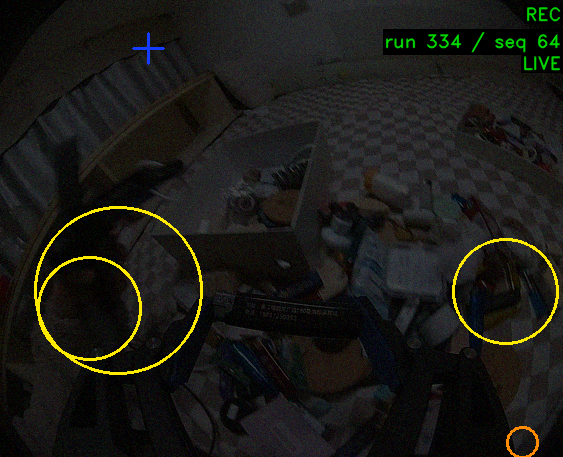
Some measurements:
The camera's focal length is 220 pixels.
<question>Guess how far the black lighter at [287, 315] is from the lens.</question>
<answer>Approximately 105 mm</answer>
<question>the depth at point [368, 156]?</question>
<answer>Approximately 436 mm</answer>
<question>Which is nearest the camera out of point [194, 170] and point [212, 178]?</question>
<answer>Point [212, 178]</answer>
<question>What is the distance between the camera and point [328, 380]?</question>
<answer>Approximately 187 mm</answer>
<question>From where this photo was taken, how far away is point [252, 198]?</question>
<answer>Approximately 408 mm</answer>
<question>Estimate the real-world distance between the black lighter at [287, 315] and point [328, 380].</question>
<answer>Approximately 142 mm</answer>
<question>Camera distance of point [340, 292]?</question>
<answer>Approximately 263 mm</answer>
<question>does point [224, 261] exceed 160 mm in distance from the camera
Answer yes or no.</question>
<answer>Yes</answer>
